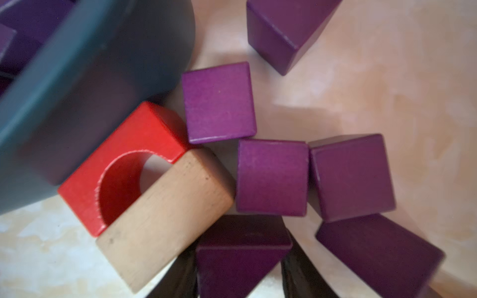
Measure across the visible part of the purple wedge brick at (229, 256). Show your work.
True span ≈ 3.9 cm
Endpoints: (195, 256), (285, 256)
Span in the image = 285 - 195 = 90 px
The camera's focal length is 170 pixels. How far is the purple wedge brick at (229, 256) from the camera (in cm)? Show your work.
Distance from the camera = focal length · true span / span in the image = 170 · 3.9 / 90 = 7.4 cm
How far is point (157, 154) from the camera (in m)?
0.073
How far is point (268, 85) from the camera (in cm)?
9.8
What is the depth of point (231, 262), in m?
0.073
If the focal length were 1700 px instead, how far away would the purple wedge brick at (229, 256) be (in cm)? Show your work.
Distance from the camera = focal length · true span / span in the image = 1700 · 3.9 / 90 = 73.7 cm
